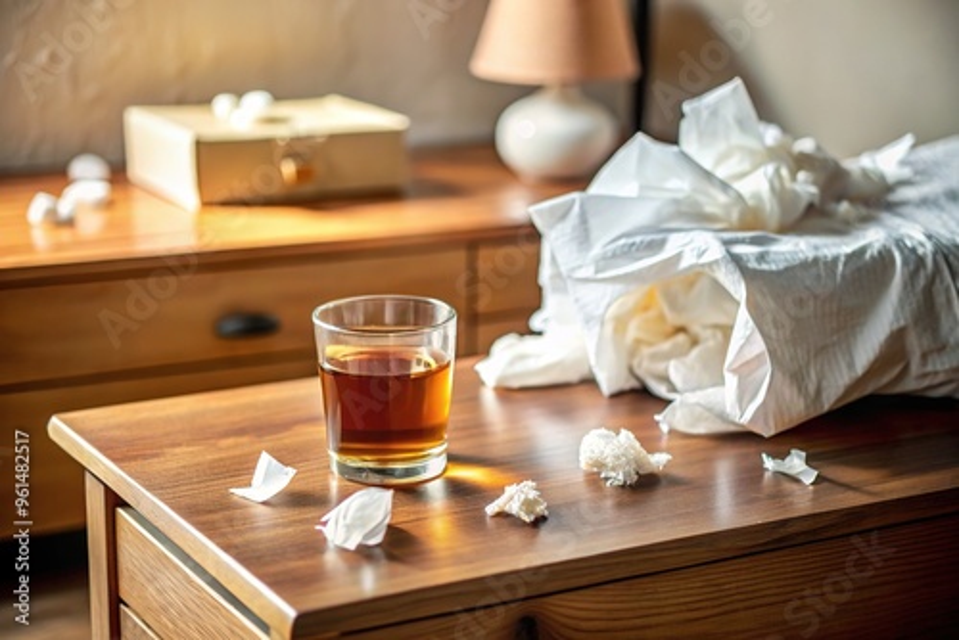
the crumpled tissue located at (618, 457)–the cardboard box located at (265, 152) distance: 86 cm
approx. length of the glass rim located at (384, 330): 8 cm
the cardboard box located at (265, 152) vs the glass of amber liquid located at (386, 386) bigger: the cardboard box
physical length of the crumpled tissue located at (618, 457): 5 cm
